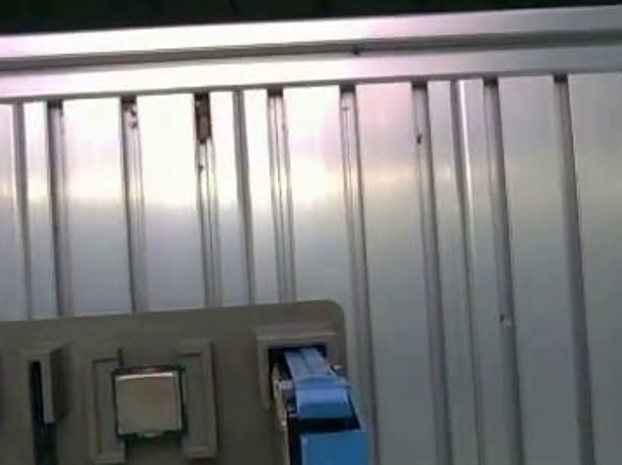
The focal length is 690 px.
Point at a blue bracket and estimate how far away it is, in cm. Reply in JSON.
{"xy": [330, 429], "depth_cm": 21.4}
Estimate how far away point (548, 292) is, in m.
0.379
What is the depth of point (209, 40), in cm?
37.5
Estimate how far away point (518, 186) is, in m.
0.380
